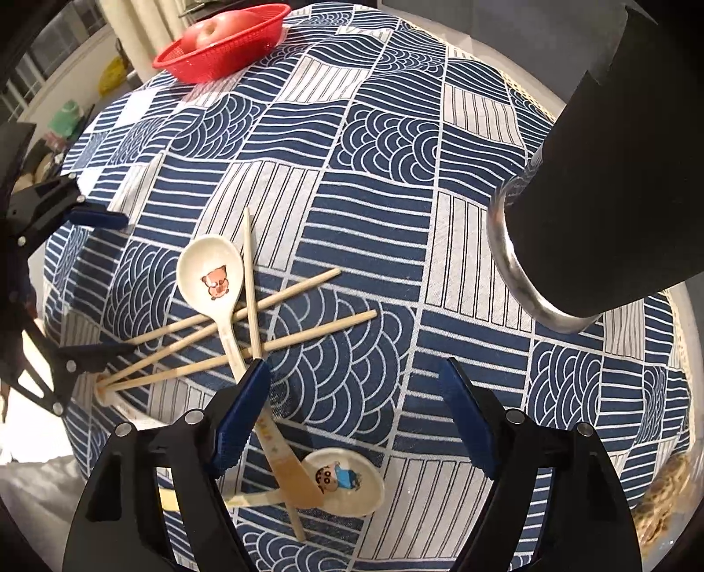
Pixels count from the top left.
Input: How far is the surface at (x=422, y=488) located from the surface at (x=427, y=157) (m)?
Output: Roughly 0.206 m in a straight line.
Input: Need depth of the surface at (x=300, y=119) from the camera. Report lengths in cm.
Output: I'd estimate 18.1 cm.
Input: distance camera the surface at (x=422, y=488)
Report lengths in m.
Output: Its depth is about 0.113 m.
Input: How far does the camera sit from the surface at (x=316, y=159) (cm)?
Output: 16.9 cm from the camera.
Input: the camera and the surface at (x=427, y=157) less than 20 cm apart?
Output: yes
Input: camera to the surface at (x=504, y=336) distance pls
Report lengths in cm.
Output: The depth is 13.4 cm.
